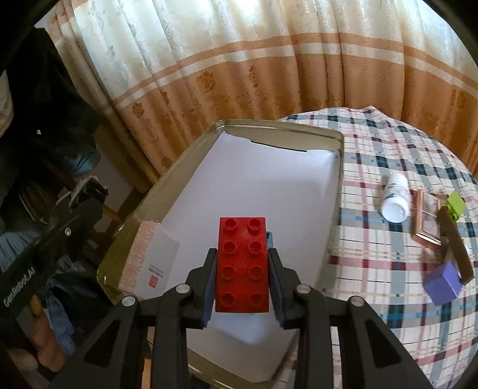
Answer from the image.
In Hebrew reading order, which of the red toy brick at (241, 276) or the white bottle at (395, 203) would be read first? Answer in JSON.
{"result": "the white bottle"}
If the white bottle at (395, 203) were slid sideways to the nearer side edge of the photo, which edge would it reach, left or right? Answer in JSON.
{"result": "right"}
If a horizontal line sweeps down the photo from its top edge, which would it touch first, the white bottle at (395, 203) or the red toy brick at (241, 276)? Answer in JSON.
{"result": "the white bottle"}
